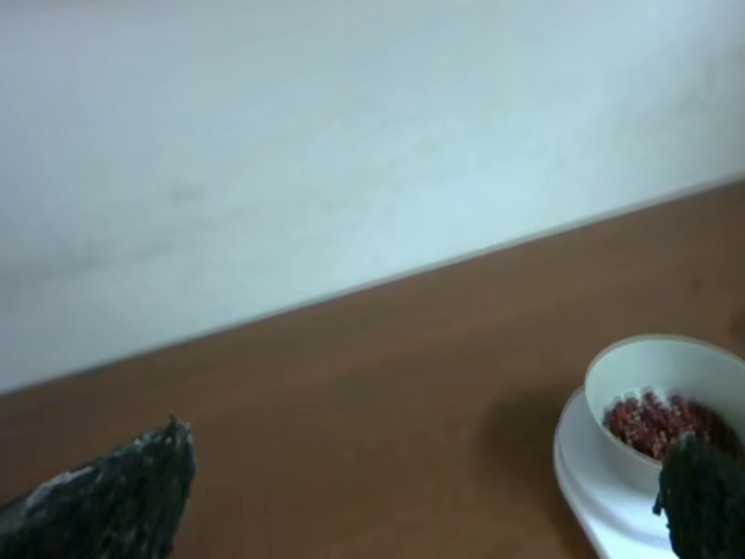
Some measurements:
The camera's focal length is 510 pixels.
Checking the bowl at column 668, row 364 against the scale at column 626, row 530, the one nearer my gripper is the scale.
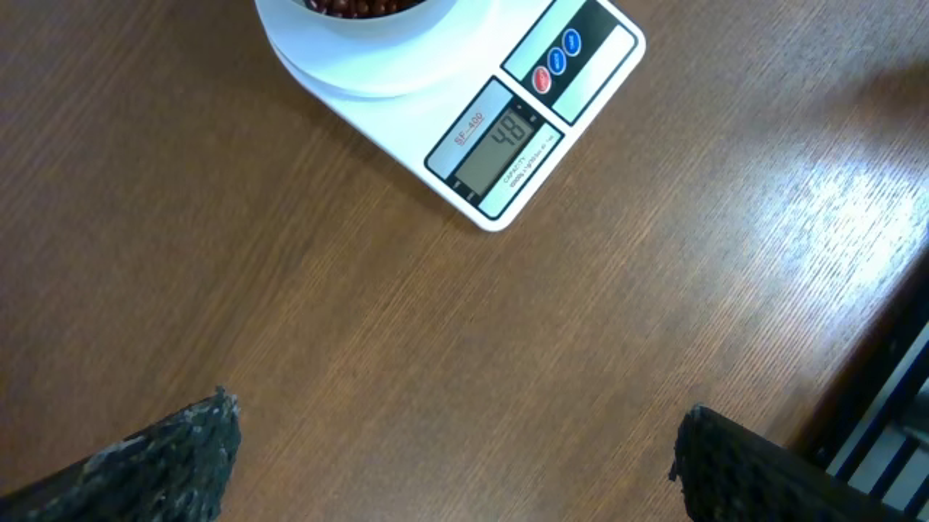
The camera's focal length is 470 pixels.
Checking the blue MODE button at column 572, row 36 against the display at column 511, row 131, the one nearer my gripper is the display.
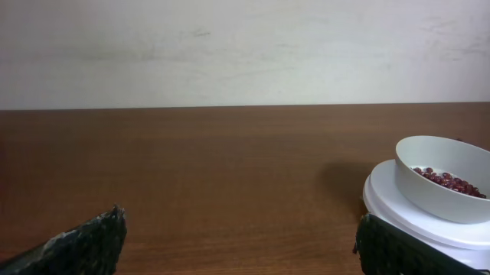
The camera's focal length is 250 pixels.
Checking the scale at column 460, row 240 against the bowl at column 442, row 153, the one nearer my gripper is the scale.
